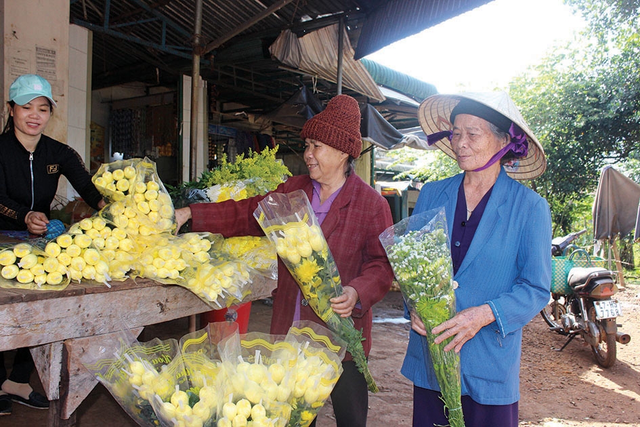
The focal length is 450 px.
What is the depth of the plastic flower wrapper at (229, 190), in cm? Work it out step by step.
Opposite edges: (206, 194), (246, 190)
Real span ≈ 23.0 cm
Span in pixels = √((246 - 206)² + (194 - 190)²) = 40 px
Distance = focal length · real span / span in pixels = 450 · 23.0 / 40 = 258.8 cm
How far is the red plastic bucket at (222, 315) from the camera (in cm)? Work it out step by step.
Opposite edges: (200, 314), (249, 320)
Real span ≈ 33.3 cm
Span in pixels = √((249 - 200)² + (320 - 314)²) = 49 px
Distance = focal length · real span / span in pixels = 450 · 33.3 / 49 = 305.8 cm
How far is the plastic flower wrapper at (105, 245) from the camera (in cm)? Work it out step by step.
Opposite edges: (86, 218), (123, 281)
Real span ≈ 26.5 cm
Span in pixels = √((123 - 86)² + (281 - 218)²) = 73 px
Distance = focal length · real span / span in pixels = 450 · 26.5 / 73 = 163.4 cm
